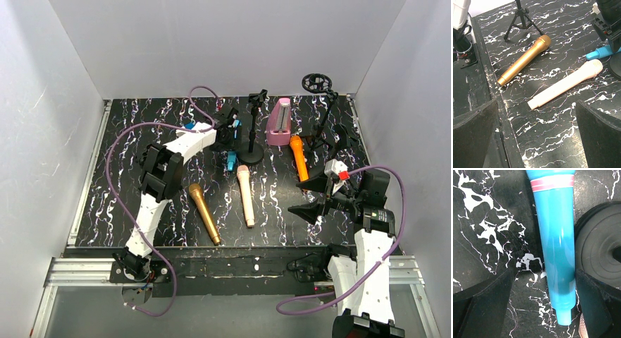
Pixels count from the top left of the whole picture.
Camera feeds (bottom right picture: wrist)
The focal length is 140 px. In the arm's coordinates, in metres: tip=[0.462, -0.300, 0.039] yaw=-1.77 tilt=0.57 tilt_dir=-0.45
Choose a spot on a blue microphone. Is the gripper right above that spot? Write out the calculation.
Blue microphone: pixel (555, 240)
Where the gripper would land: (543, 271)
Gap right in the picture ~ 0.009 m
Gap up in the picture ~ 0.038 m
Picture right, in the arm's axes = (cos(yaw), sin(yaw)) = (cos(-1.77), sin(-1.77)) = (-0.198, -0.980)
Picture up, in the arm's axes = (-sin(yaw), cos(yaw)) = (0.980, -0.198)
Move = gap right * picture right + gap up * picture up = 0.009 * (-0.198, -0.980) + 0.038 * (0.980, -0.198) = (0.035, -0.016) m
New position = tip + move = (0.462, -0.300) + (0.035, -0.016) = (0.497, -0.316) m
Length of the move = sqrt(0.035**2 + (-0.016)**2) = 0.038 m
Lined up (within 0.02 m)? 0.038 >= 0.02, so no
